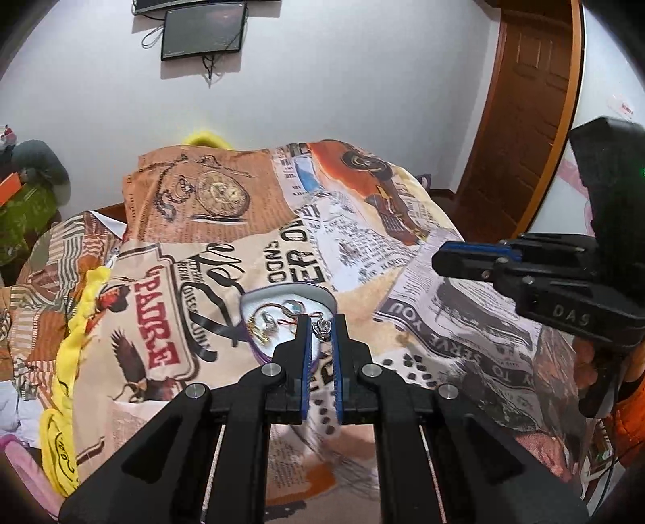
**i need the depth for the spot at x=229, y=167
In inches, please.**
22.7 in

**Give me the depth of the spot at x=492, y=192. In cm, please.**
164.2 cm

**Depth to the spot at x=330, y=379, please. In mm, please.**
216 mm

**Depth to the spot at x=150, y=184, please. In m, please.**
0.407 m

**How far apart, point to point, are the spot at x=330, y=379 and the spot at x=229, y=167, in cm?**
56.2 cm

